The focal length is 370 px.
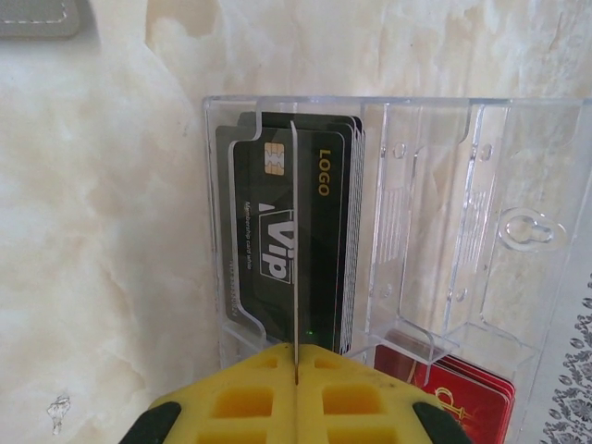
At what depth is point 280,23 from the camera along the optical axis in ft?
0.477

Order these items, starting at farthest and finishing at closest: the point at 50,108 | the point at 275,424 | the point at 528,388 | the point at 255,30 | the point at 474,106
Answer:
the point at 528,388
the point at 474,106
the point at 255,30
the point at 50,108
the point at 275,424

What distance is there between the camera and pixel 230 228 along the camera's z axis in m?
0.147

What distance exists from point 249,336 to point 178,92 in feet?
0.335

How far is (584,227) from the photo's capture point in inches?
16.80

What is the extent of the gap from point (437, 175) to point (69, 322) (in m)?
0.220

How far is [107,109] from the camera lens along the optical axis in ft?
0.386

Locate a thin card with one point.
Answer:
(294, 232)

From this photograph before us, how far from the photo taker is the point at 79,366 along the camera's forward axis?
0.441 ft

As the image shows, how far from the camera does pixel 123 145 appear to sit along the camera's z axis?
123 mm

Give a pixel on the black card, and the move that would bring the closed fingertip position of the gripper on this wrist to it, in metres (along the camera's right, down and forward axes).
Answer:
(269,251), offset (-0.011, -0.026, 0.043)

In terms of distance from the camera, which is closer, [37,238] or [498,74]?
[37,238]

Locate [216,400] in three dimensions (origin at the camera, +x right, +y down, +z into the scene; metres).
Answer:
(-0.015, 0.033, 0.068)

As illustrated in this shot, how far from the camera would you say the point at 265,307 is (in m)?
0.145

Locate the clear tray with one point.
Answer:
(444, 232)

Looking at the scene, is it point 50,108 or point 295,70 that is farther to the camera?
point 295,70

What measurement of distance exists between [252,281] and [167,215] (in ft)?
0.137

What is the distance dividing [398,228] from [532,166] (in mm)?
193

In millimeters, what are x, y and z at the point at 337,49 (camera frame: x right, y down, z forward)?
(19, -80, 165)

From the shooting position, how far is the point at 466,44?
8.72 inches
